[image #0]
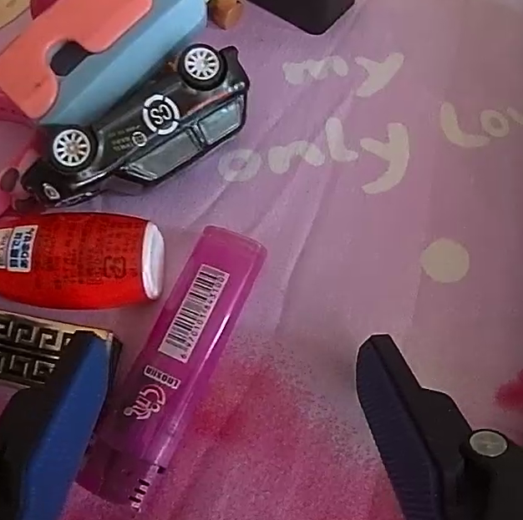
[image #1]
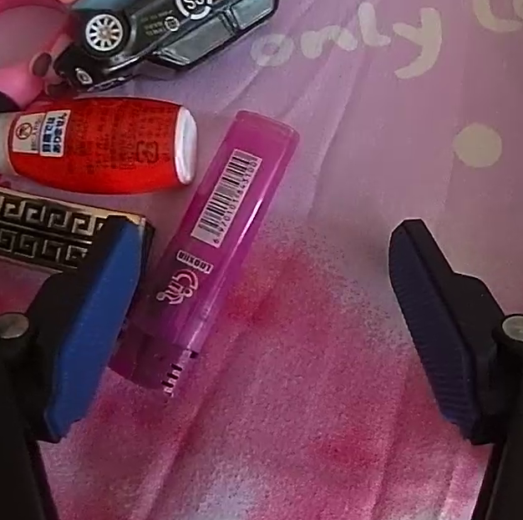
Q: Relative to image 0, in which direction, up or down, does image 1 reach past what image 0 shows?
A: down
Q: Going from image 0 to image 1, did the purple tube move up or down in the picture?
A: up
